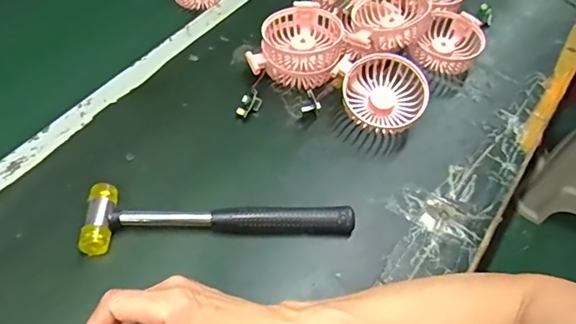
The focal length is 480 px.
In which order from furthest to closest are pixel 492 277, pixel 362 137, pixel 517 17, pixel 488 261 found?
1. pixel 488 261
2. pixel 517 17
3. pixel 362 137
4. pixel 492 277

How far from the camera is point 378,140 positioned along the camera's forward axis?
0.523 metres

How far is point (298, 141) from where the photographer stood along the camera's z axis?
518 mm

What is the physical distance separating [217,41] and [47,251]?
313 millimetres

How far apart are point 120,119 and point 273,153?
16.7 centimetres

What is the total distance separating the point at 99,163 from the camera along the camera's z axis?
0.477 meters

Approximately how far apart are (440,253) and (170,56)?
38.0 cm

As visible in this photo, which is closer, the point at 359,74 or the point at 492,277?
the point at 492,277

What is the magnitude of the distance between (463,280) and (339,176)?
0.545 feet

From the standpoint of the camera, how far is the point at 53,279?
1.350 ft

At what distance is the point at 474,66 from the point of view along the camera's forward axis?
605 millimetres

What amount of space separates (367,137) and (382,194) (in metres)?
0.076

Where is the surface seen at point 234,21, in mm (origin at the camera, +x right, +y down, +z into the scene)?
(-67, -177, 618)

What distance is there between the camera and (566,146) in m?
1.124

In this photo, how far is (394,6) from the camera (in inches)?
23.82

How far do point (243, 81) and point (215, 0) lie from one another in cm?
17.6

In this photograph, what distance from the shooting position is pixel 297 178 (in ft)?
1.607

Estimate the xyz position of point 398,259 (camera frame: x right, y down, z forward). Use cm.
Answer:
(10.2, 9.0, 43.7)

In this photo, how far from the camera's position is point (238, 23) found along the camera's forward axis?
616mm

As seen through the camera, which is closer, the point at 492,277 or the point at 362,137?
the point at 492,277

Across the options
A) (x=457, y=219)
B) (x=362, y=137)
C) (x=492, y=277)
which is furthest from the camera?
(x=362, y=137)

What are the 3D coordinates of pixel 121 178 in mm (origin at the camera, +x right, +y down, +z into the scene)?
(-161, 16, 467)

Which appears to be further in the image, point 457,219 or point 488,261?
point 488,261
